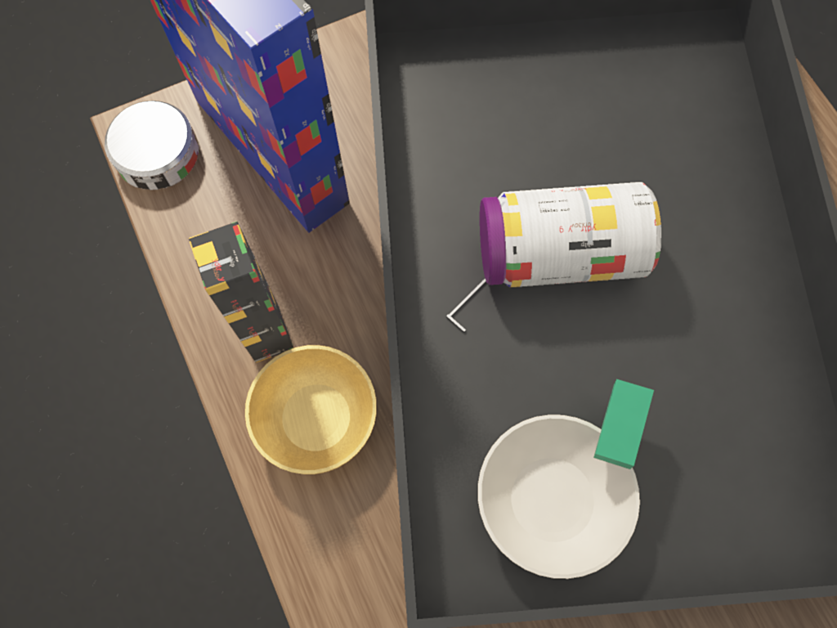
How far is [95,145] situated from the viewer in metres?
1.791

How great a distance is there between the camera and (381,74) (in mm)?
873

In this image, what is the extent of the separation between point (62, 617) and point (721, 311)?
125.9cm

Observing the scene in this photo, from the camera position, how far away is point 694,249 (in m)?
0.803

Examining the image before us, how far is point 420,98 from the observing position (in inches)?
33.97

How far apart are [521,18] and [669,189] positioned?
0.793ft

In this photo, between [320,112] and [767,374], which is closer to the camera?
[320,112]

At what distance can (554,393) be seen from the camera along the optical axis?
75.7 cm

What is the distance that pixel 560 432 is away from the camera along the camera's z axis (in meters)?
0.722

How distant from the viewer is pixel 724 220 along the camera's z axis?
81.3cm

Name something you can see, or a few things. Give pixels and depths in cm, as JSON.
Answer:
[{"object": "jar", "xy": [570, 235], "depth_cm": 71.9}, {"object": "block", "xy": [624, 424], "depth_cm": 68.5}]

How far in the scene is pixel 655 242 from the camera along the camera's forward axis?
0.723 metres

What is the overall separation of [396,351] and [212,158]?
0.305 metres

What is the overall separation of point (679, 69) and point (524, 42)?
0.536 feet

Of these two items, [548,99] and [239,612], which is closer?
[548,99]

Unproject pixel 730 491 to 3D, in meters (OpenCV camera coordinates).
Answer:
(0.270, 0.153, 0.726)

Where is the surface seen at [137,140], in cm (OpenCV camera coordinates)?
(-27.2, -16.8, 81.3)
